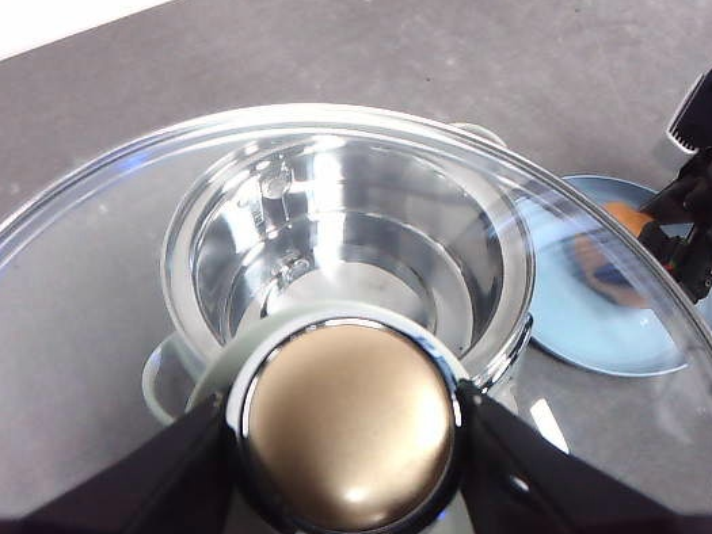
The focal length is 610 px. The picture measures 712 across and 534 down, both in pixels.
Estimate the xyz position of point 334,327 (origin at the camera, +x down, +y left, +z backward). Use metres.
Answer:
(0.011, 0.004, -0.115)

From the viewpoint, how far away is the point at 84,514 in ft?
0.259

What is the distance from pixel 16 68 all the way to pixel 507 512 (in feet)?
2.586

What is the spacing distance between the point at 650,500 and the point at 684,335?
0.302 ft

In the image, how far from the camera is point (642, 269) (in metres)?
0.170

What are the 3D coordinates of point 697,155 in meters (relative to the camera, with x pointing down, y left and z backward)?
(-0.085, -0.258, -0.473)

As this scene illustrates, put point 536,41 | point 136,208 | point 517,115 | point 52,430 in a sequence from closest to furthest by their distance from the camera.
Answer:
point 52,430
point 136,208
point 517,115
point 536,41

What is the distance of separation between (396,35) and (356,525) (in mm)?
720

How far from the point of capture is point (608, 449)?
1.519 feet

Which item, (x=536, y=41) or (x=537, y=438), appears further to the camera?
(x=536, y=41)

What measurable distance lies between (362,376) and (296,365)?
0.012m

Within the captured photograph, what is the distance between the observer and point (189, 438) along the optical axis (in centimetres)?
10.1

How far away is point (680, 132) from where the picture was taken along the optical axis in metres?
0.472

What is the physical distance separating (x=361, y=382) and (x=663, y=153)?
2.048 ft

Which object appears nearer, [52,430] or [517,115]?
[52,430]

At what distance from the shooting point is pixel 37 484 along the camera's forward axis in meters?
0.446

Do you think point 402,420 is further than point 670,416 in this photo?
No

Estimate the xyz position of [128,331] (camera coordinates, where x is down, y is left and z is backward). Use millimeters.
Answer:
(54, 192, -515)

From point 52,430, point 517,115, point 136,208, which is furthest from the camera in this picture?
point 517,115

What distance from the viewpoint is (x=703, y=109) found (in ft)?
1.465

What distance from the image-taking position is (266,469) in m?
0.103

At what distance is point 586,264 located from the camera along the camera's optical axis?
0.548 meters

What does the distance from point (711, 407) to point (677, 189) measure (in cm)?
38.5
